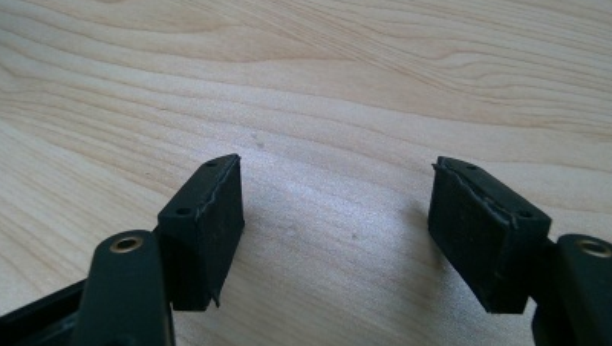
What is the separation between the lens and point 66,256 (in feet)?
0.328

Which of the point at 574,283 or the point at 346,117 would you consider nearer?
the point at 574,283

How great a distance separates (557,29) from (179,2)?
0.176 metres

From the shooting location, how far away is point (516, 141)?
0.119 m

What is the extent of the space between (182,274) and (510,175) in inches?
4.22

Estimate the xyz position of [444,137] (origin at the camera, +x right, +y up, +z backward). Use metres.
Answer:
(0.051, 0.013, -0.120)

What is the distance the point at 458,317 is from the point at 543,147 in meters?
0.071

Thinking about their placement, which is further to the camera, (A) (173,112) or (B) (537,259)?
(A) (173,112)

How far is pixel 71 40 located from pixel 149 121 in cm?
6.3

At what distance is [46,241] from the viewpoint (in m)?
0.102

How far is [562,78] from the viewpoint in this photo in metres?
0.134

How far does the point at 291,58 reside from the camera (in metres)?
0.139

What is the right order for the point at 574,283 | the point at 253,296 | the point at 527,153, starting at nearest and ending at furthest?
the point at 574,283 < the point at 253,296 < the point at 527,153

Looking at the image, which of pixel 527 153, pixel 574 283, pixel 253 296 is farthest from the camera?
pixel 527 153

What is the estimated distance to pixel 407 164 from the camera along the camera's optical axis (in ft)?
0.376

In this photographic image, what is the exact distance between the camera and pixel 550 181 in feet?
0.366

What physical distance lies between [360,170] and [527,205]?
54 millimetres

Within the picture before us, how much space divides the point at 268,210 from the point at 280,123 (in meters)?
0.035

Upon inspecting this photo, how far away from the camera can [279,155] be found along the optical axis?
0.117 meters

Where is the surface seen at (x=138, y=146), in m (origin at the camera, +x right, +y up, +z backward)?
(-0.060, 0.010, -0.119)

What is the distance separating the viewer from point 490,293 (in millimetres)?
70

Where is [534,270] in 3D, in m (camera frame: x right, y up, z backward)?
(0.046, -0.020, -0.067)

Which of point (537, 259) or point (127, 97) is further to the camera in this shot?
point (127, 97)
